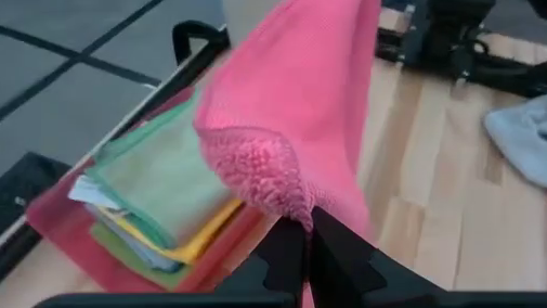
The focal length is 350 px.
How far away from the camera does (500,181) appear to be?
1.560ft

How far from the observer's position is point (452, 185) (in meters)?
0.47

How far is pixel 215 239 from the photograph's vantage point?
36.2cm

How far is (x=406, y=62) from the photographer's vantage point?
0.61 m

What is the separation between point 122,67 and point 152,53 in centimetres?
19.0

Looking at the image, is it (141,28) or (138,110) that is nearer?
(138,110)

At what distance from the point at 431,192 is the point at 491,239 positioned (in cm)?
8.5

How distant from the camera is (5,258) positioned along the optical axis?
37.3 centimetres

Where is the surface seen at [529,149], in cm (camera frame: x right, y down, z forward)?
(36.0, -0.7, 49.3)

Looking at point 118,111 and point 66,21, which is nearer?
point 118,111

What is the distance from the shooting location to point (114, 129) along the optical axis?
0.49m

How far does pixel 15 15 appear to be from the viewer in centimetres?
225.0

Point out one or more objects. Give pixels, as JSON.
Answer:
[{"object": "pink towel", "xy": [283, 196]}]

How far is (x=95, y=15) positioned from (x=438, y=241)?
99.46 inches

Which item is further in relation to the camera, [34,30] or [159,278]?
[34,30]

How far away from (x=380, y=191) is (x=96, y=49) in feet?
6.81

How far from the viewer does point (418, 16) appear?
0.67 metres

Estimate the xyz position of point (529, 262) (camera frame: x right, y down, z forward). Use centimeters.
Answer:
(29.4, 12.5, 40.0)
